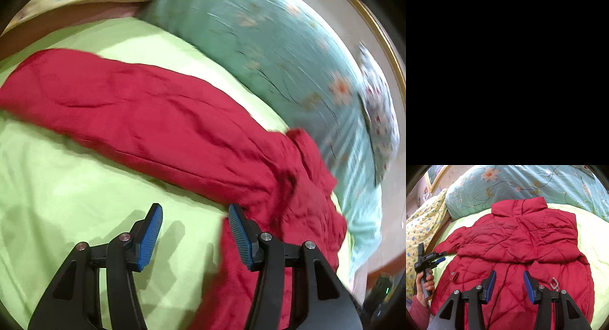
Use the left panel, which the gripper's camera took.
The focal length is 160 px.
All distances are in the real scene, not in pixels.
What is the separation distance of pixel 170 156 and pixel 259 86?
0.349m

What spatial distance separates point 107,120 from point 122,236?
0.335 feet

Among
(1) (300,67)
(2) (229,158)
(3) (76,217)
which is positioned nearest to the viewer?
(3) (76,217)

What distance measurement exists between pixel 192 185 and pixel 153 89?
4.60 inches

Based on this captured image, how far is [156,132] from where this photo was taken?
0.141 m

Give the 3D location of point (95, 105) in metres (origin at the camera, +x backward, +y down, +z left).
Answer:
(-0.120, -0.057, 0.095)

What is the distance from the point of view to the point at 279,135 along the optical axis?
10.79 inches

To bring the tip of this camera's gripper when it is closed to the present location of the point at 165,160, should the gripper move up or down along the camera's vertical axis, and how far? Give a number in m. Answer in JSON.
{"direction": "up", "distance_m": 0.039}

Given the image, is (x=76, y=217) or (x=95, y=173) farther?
(x=95, y=173)

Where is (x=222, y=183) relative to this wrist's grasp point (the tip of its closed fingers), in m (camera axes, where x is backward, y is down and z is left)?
(-0.025, -0.017, -0.027)

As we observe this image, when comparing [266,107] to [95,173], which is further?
[266,107]

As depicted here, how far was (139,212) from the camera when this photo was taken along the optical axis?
12.5cm

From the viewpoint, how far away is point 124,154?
12.3cm

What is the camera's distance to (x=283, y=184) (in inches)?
7.50

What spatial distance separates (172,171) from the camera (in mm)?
139

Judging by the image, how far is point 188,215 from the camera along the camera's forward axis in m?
0.148

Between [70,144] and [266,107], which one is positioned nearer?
[70,144]

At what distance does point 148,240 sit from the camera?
0.262ft

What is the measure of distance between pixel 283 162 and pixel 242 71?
0.908ft

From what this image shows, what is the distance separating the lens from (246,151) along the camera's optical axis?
0.593 ft

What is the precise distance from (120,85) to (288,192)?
24.6cm

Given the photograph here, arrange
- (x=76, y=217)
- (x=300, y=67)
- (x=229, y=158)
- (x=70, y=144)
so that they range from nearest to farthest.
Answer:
(x=76, y=217) < (x=70, y=144) < (x=229, y=158) < (x=300, y=67)

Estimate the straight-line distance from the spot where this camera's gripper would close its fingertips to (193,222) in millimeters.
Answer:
27

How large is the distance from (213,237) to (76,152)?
0.521 ft

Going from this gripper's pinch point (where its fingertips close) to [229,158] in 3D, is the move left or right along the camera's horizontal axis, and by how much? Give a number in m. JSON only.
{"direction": "right", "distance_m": 0.037}

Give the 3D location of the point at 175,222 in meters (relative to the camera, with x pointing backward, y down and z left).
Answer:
(-0.138, 0.052, 0.019)

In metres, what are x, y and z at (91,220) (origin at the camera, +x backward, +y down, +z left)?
(-0.097, 0.043, 0.081)
